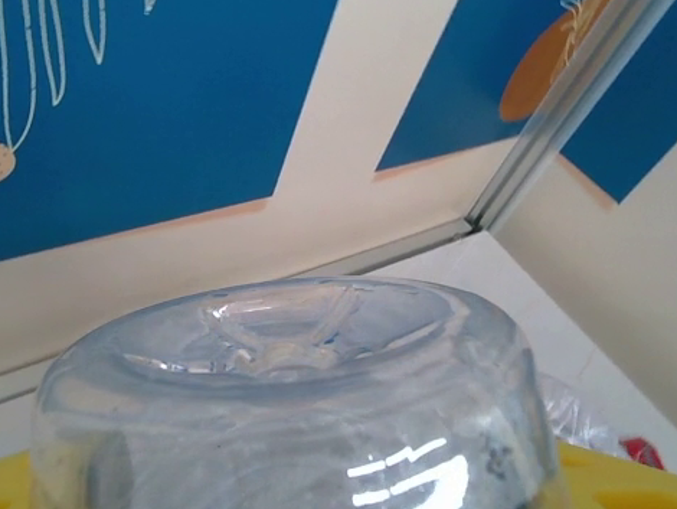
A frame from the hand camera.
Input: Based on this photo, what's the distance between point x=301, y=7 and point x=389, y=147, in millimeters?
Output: 217 mm
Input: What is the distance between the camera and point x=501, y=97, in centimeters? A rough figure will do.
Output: 62 cm
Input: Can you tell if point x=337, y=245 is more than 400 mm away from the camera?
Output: yes
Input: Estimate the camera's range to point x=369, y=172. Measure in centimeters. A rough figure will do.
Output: 57 cm
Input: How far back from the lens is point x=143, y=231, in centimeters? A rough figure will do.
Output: 43 cm
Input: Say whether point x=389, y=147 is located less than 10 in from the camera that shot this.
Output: no
